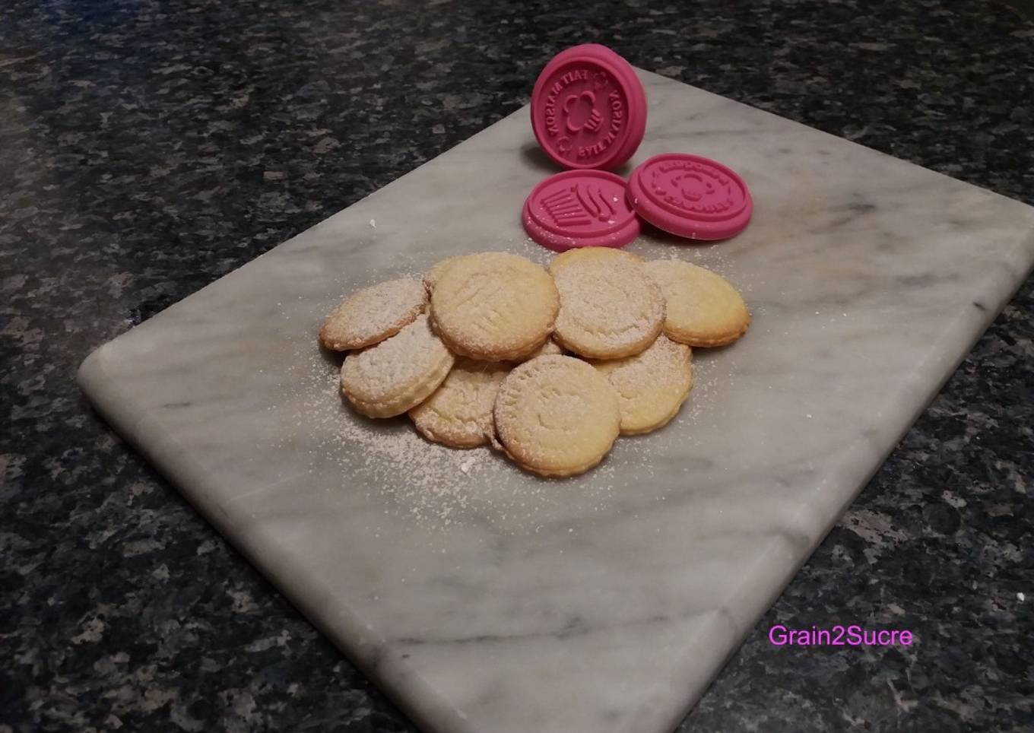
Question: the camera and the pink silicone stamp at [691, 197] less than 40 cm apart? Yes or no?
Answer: no

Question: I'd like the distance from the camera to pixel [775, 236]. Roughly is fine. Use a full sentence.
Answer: The distance from the camera to pixel [775, 236] is 68 cm.

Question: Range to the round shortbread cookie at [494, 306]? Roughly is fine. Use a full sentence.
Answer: Measured from the camera, the round shortbread cookie at [494, 306] is 58 cm away.

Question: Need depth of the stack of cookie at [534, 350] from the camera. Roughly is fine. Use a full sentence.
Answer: From where the picture was taken, the stack of cookie at [534, 350] is about 58 cm away.

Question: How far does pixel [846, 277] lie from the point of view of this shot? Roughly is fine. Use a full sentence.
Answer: The distance from the camera to pixel [846, 277] is 65 cm.

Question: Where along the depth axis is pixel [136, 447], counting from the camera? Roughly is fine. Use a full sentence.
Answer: Pixel [136, 447] sits 60 cm from the camera.

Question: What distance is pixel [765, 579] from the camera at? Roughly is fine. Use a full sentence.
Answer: From the lens, pixel [765, 579] is about 53 cm away.

